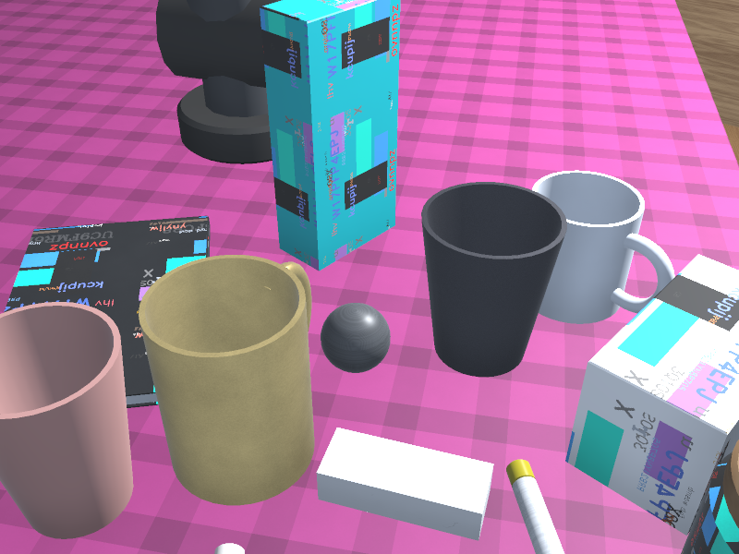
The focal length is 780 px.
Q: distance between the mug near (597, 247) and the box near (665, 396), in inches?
5.6 inches

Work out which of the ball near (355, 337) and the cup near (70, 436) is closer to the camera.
The cup

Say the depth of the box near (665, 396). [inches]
14.2 inches

